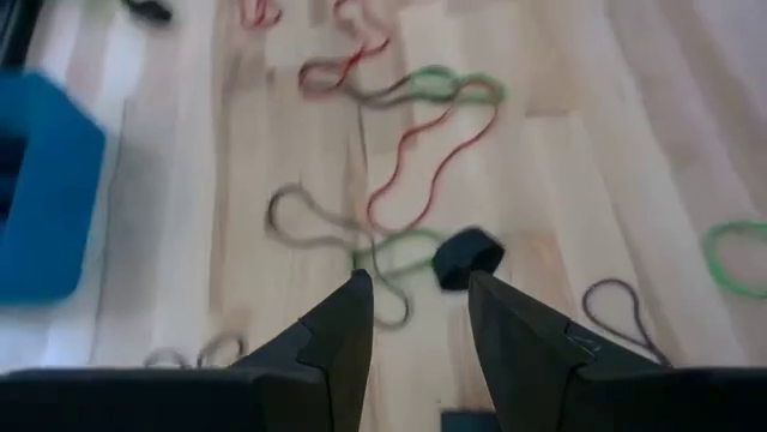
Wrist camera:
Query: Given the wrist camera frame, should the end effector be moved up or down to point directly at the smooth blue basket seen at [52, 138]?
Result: up
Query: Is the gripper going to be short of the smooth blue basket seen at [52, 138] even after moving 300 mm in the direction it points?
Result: nope
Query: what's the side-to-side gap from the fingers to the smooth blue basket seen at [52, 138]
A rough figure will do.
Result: left by 274 mm
